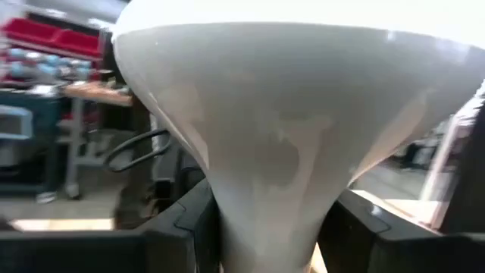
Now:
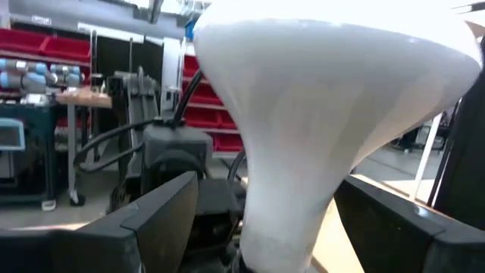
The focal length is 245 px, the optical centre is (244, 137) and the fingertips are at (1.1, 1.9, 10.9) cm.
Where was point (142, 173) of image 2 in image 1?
[174, 177]
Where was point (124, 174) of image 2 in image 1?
[148, 176]
